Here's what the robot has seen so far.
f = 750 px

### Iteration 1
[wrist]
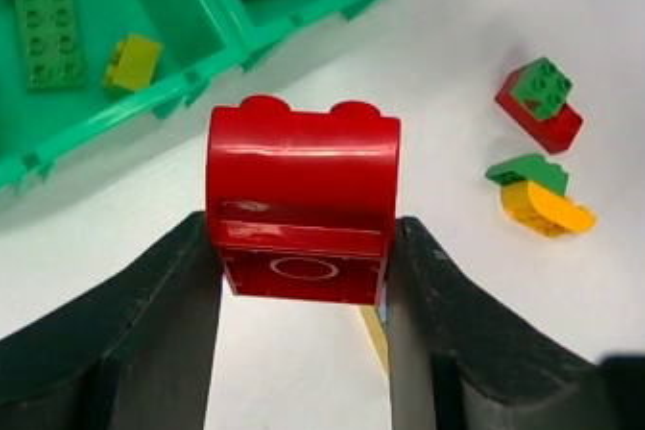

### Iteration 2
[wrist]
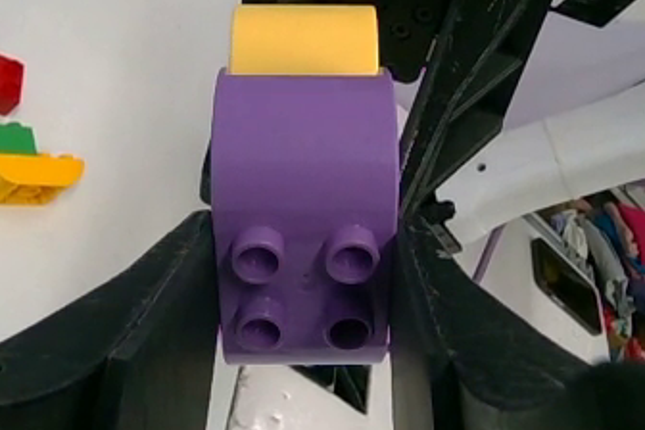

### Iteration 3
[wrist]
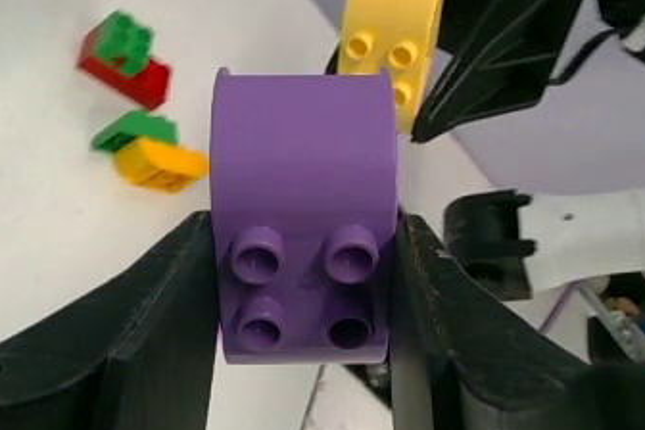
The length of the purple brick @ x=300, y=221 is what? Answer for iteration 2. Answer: 5.4 cm
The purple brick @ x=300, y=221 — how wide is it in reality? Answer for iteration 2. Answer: 3.1 cm
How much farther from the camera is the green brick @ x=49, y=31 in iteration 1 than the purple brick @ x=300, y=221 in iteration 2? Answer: 29.5 cm
